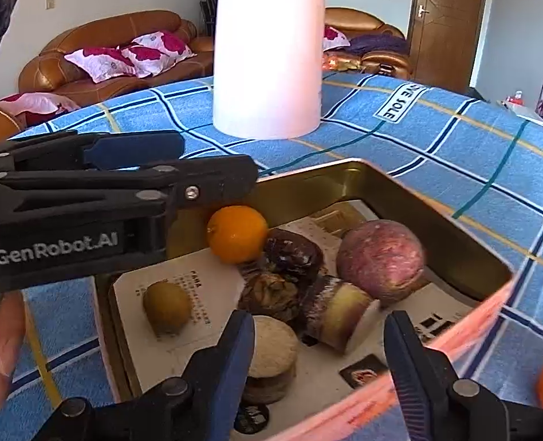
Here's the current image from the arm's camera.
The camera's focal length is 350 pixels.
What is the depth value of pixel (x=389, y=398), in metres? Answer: 0.132 metres.
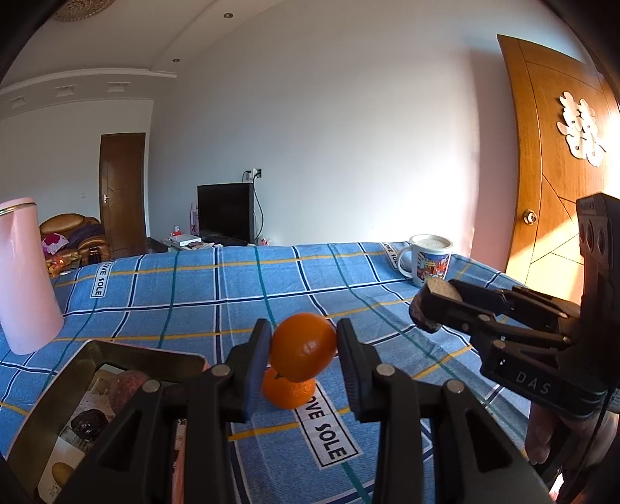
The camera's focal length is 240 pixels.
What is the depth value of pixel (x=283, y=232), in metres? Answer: 1.670 metres.
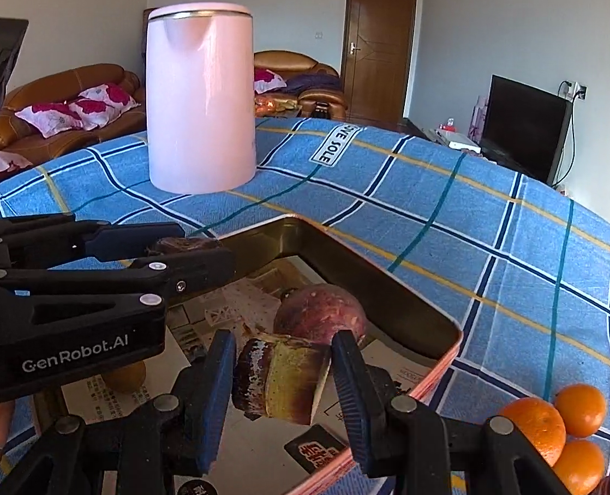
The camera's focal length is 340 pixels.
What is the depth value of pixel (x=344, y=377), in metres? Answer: 0.096 metres.
